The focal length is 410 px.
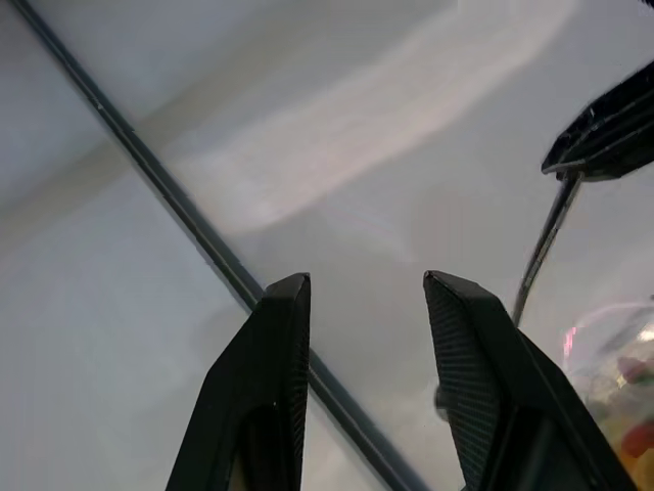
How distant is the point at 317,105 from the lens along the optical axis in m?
0.443

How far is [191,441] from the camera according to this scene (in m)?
0.061

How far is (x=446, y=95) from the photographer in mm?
443

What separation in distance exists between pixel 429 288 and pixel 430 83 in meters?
0.401

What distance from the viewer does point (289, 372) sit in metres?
0.069

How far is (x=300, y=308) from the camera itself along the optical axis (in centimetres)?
8.5

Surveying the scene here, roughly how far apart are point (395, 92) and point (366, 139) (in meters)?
0.063

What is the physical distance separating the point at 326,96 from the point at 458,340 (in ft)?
1.343

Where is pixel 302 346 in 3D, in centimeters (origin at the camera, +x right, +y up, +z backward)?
(-0.5, -2.0, -8.0)

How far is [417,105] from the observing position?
443 millimetres

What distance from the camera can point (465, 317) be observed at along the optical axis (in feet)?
0.249

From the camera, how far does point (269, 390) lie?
6.5 centimetres

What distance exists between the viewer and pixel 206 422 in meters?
0.062

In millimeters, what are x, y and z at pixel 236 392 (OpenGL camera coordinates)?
(-15, -24, -65)

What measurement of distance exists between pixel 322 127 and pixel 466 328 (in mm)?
395

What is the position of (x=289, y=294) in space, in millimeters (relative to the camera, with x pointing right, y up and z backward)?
(-8, -10, -84)

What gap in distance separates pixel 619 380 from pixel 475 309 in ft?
1.456

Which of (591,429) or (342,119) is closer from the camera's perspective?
(591,429)

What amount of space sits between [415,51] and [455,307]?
43.8 centimetres
